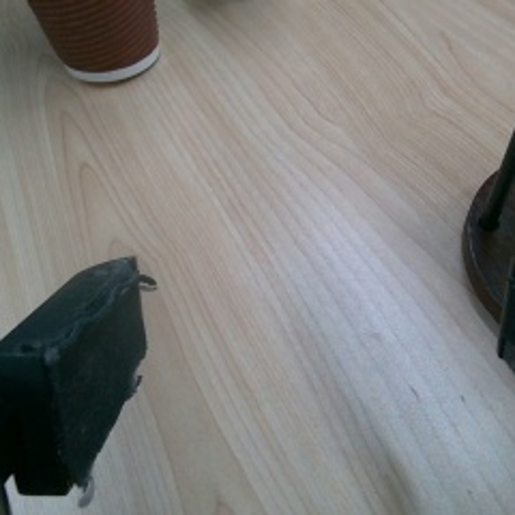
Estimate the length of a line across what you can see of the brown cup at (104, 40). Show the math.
Actual size ≈ 6.2 cm
Edge pixels: (48, 40), (157, 40)
Size in the image = 157 - 48 = 109 px
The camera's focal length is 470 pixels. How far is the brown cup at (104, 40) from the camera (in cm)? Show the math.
Distance from the camera = focal length · actual size / size in the image = 470 · 6.2 / 109 = 26.7 cm
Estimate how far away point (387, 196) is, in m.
0.223
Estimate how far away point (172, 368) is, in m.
0.189
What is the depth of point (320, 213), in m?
0.222
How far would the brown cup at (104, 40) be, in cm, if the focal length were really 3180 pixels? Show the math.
Distance from the camera = focal length · actual size / size in the image = 3180 · 6.2 / 109 = 180.9 cm
